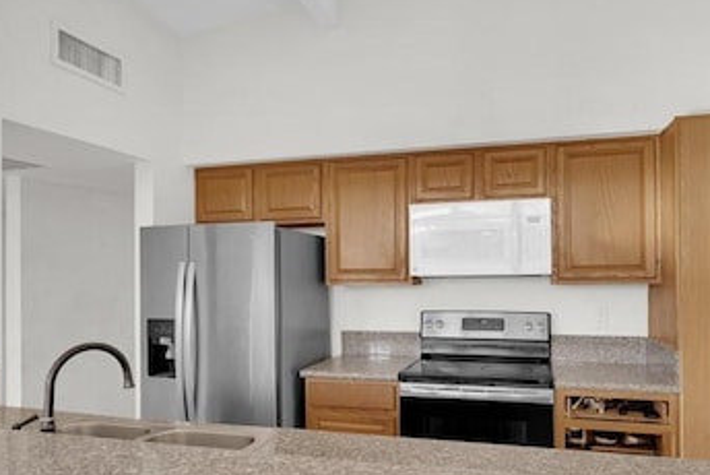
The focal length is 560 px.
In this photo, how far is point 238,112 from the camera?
147 inches

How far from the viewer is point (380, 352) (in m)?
3.59

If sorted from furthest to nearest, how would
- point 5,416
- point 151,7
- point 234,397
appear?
point 151,7 → point 234,397 → point 5,416

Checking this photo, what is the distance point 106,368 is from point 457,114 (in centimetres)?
327

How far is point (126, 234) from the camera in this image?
15.6 feet

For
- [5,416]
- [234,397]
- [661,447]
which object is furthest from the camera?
[234,397]

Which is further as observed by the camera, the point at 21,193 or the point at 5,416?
the point at 21,193

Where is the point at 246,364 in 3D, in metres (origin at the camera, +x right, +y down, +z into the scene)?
(-0.57, 0.69, 2.97)

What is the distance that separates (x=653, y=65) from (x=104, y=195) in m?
3.98

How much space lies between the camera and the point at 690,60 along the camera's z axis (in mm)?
2914

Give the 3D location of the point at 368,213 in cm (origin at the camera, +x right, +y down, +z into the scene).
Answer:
(9, -13, 343)

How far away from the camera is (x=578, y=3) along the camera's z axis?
3150 millimetres

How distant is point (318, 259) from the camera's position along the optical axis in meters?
3.52

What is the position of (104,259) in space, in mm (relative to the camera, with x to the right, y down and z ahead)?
(-1988, 194, 4555)

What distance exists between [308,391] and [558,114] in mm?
2067

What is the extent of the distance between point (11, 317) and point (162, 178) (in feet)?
4.05

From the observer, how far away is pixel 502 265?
3.05m

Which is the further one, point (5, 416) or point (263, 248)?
point (263, 248)

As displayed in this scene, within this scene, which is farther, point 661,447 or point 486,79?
point 486,79

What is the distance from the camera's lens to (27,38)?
8.63ft

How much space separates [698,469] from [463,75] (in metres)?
2.66

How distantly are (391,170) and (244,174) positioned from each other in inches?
39.1

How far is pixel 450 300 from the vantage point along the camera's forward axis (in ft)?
11.4
